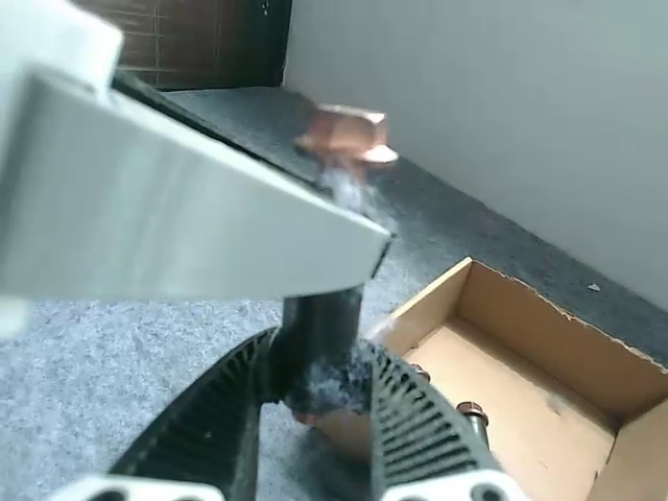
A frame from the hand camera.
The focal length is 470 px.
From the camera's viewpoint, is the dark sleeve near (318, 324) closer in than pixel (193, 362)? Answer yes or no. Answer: yes
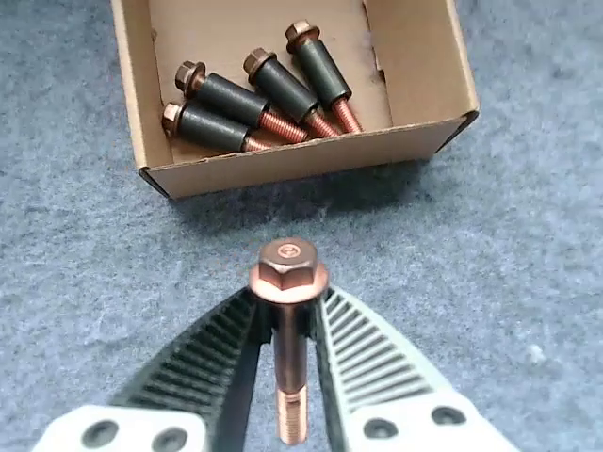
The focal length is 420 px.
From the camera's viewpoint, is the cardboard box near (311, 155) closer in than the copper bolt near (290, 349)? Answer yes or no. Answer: no
